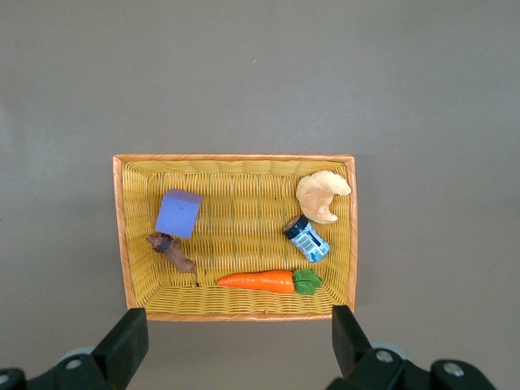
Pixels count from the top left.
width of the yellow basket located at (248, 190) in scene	28.0 cm
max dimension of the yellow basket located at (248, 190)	39.3 cm
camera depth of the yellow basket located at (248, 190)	57.5 cm
